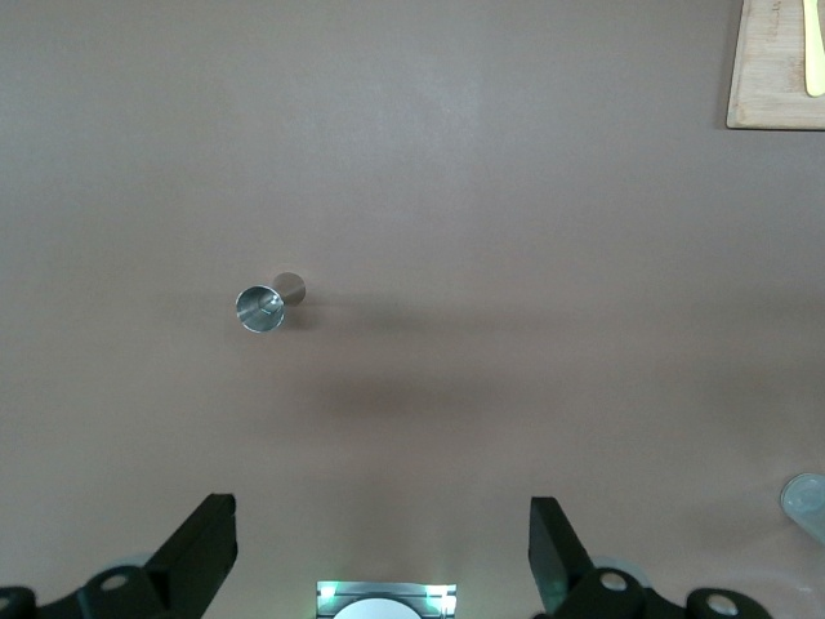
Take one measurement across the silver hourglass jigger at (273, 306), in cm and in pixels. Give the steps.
Physical size ≈ 4.1 cm
Edges: (265, 286), (281, 323)
Size in the image = √((281 − 265)² + (323 − 286)²) = 40 px
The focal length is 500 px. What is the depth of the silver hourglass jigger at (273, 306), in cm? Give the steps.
Depth = focal length × physical size / size in the image = 500 × 4.1 / 40 = 51.2 cm
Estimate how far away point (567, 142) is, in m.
0.565
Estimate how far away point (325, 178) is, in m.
0.574
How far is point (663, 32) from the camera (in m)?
0.537
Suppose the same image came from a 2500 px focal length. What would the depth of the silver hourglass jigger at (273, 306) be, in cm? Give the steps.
Depth = focal length × physical size / size in the image = 2500 × 4.1 / 40 = 256.2 cm
